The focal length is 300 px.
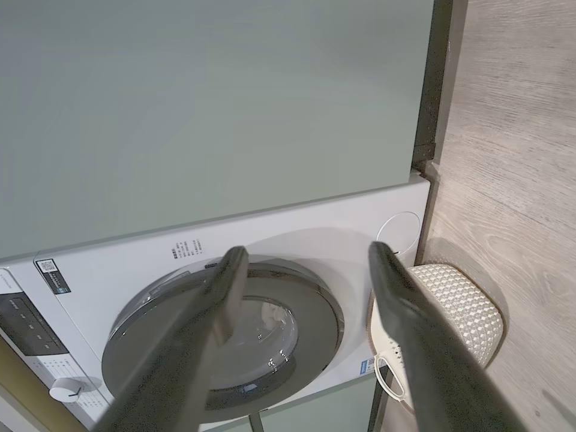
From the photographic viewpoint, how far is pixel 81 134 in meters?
0.377

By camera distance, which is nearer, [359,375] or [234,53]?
[234,53]

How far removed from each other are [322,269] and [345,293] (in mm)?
102

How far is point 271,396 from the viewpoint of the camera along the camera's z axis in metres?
0.705

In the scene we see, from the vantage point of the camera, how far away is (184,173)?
43.4cm

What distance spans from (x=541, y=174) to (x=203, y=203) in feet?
1.637

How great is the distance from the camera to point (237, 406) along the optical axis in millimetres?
689

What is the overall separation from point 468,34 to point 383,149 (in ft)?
0.794

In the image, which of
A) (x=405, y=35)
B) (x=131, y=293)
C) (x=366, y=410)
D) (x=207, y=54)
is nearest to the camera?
(x=207, y=54)

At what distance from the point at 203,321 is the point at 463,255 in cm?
61.4

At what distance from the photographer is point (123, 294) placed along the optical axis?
1.635ft

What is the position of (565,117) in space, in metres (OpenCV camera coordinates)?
(0.360, -0.128, 0.345)

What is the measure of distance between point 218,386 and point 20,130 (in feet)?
2.033

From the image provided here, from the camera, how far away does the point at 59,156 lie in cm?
38.2

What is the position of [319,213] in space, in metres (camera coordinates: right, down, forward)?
(0.057, -0.004, 0.530)

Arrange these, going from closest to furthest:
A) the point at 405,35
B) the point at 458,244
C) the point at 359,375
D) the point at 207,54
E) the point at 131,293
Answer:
1. the point at 207,54
2. the point at 405,35
3. the point at 131,293
4. the point at 458,244
5. the point at 359,375

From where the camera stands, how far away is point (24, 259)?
1.432 ft

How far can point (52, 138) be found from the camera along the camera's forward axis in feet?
1.217

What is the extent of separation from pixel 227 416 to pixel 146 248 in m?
0.482

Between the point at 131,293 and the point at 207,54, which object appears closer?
the point at 207,54

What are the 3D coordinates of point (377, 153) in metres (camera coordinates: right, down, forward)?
(0.156, -0.110, 0.506)

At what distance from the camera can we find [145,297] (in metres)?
0.501
